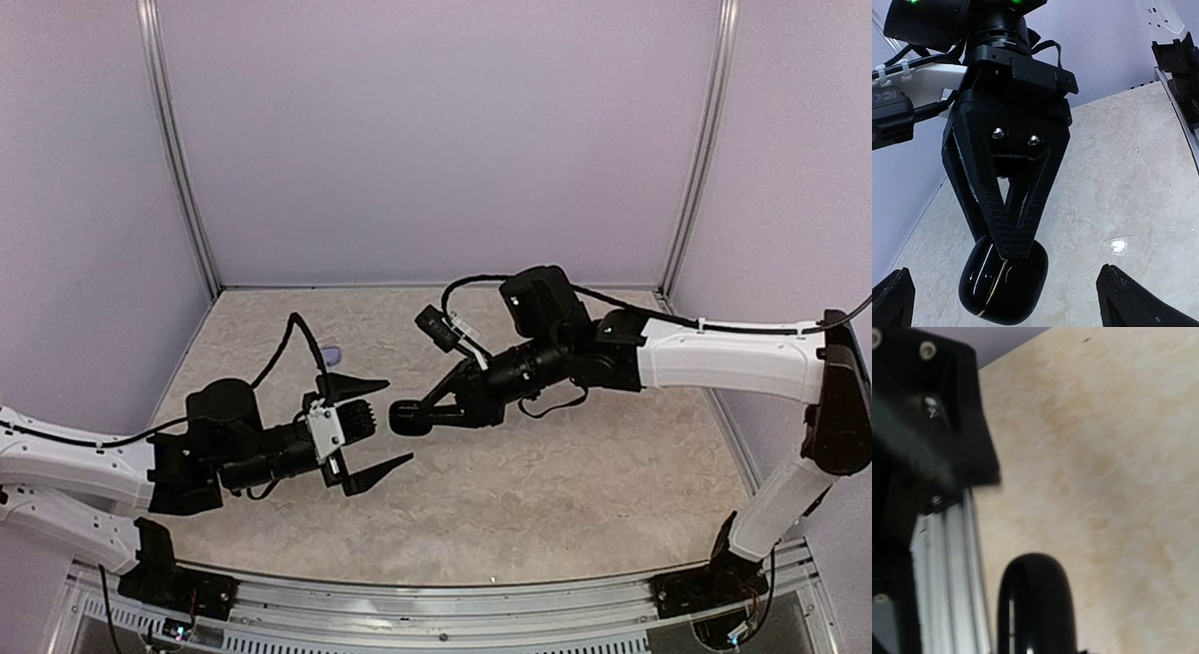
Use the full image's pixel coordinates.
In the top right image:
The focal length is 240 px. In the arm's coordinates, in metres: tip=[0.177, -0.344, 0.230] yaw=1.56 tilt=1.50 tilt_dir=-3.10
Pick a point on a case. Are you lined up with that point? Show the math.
Case: at (1002, 285)
Going straight down, the gripper lands at: (1038, 307)
Offset right in the picture ≈ -0.009 m
Offset up in the picture ≈ 0.009 m
Picture right, in the arm's axes = (cos(yaw), sin(yaw)) = (cos(1.56), sin(1.56)) = (0.011, 1.000)
Picture up, in the arm's axes = (-sin(yaw), cos(yaw)) = (-1.000, 0.011)
Move = offset right · picture right + offset up · picture up = -0.009 · (0.011, 1.000) + 0.009 · (-1.000, 0.011) = (-0.009, -0.009) m
Goal = tip + move = (0.177, -0.344) + (-0.009, -0.009) = (0.168, -0.353) m
Distance to move = √((-0.009)² + (-0.009)²) = 0.013 m
Lined up (within 0.02 m)? 0.013 < 0.02, so yes
